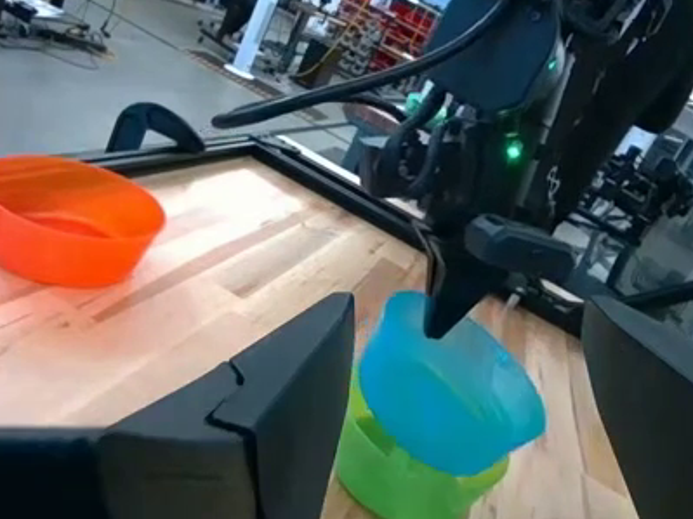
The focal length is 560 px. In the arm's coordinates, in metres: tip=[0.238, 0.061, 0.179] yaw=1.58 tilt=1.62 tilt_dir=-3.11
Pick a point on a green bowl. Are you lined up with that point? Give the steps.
Green bowl: pixel (414, 495)
Going straight down, the gripper lands: below the image
Error right in the image ≈ 0.069 m
Error up in the image ≈ 0.163 m
Image right, in the arm's axes = (cos(yaw), sin(yaw)) = (cos(1.58), sin(1.58)) = (-0.009, 1.000)
Image up, in the arm's axes = (-sin(yaw), cos(yaw)) = (-1.000, -0.009)
Move = error right × image right + error up × image up = 0.069 × (-0.009, 1.000) + 0.163 × (-1.000, -0.009) = (-0.164, 0.068) m
Goal = tip + move = (0.238, 0.061) + (-0.164, 0.068) = (0.074, 0.129) m
Length of the move = √((-0.164)² + 0.068²) = 0.178 m
Lined up (within 0.02 m)? 0.178 ≥ 0.02, so no
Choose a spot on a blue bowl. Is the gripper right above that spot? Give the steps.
Blue bowl: pixel (448, 391)
Going straight down, the gripper lands: below the image
Error right in the image ≈ 0.057 m
Error up in the image ≈ 0.169 m
Image right, in the arm's axes = (cos(yaw), sin(yaw)) = (cos(1.58), sin(1.58)) = (-0.009, 1.000)
Image up, in the arm's axes = (-sin(yaw), cos(yaw)) = (-1.000, -0.009)
Move = error right × image right + error up × image up = 0.057 × (-0.009, 1.000) + 0.169 × (-1.000, -0.009) = (-0.170, 0.055) m
Goal = tip + move = (0.238, 0.061) + (-0.170, 0.055) = (0.068, 0.116) m
Length of the move = √((-0.170)² + 0.055²) = 0.179 m
Lined up (within 0.02 m)? 0.179 ≥ 0.02, so no
